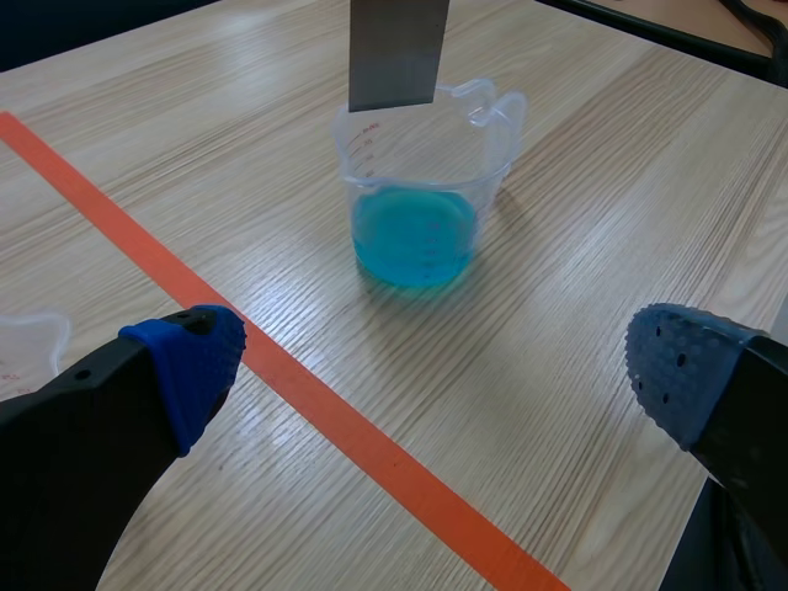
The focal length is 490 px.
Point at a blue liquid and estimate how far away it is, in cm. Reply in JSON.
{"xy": [411, 233], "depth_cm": 25.4}
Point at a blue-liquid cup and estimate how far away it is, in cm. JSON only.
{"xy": [425, 166], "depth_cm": 31.4}
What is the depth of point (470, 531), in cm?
21.0
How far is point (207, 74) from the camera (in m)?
0.431
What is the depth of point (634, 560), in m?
0.206
